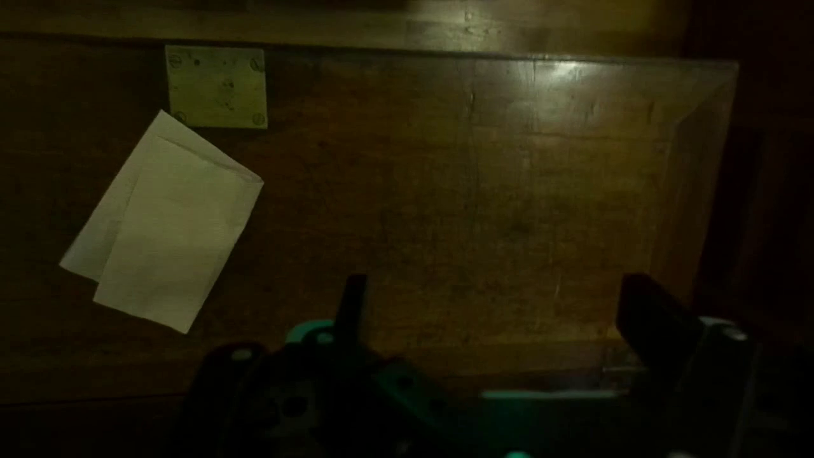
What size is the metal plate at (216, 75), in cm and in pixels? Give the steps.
Real size ~ 8.0 cm
Edges: (168, 85), (264, 88)
Apparent size = sqrt((264 - 168)**2 + (88 - 85)**2) = 96 px
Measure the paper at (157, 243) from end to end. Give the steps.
Real size ~ 18.2 cm
Edges: (115, 308), (219, 151)
Apparent size = sqrt((219 - 115)**2 + (308 - 151)**2) = 188 px
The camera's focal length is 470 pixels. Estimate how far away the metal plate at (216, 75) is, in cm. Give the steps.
Distance = focal length * real size / apparent size = 470 * 8.0 / 96 = 39.2 cm
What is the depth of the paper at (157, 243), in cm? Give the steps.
Distance = focal length * real size / apparent size = 470 * 18.2 / 188 = 45.5 cm
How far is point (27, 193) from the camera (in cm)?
40.6
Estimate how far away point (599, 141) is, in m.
0.468
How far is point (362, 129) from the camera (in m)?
0.430
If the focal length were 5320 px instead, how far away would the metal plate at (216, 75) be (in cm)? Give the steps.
Distance = focal length * real size / apparent size = 5320 * 8.0 / 96 = 443.3 cm
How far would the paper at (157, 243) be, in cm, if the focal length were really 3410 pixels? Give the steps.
Distance = focal length * real size / apparent size = 3410 * 18.2 / 188 = 330.1 cm
